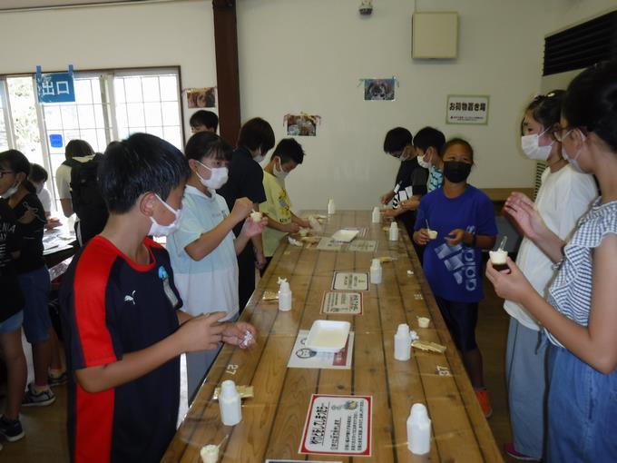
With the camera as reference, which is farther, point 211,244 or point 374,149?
point 374,149

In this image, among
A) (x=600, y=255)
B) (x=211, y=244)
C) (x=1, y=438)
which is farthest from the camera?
(x=1, y=438)

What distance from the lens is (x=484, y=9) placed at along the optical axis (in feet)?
15.2

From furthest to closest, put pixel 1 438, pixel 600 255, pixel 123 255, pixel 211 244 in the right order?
1. pixel 1 438
2. pixel 211 244
3. pixel 123 255
4. pixel 600 255

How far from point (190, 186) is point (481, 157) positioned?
13.0ft

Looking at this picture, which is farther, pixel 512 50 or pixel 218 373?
pixel 512 50

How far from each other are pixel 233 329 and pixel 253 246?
1439 mm

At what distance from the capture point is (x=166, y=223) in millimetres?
1289

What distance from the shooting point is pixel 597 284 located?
99 cm

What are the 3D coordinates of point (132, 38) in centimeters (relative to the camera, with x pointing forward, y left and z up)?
(502, 195, 214)

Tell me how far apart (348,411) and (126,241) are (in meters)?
0.74

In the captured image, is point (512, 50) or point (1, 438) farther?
point (512, 50)

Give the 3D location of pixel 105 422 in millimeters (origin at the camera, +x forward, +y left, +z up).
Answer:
(1174, 526, -495)

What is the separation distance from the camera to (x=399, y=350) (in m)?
1.42

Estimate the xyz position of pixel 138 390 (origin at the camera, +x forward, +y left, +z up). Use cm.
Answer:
(122, 46, -43)

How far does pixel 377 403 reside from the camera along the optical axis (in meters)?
1.20

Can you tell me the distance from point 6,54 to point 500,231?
19.5 ft

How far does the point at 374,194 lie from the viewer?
17.0 feet

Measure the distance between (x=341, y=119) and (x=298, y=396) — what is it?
4.14 metres

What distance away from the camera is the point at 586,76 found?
108 cm

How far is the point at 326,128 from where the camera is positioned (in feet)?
16.5

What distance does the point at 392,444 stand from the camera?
105 cm

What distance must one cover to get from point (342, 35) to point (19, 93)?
382cm
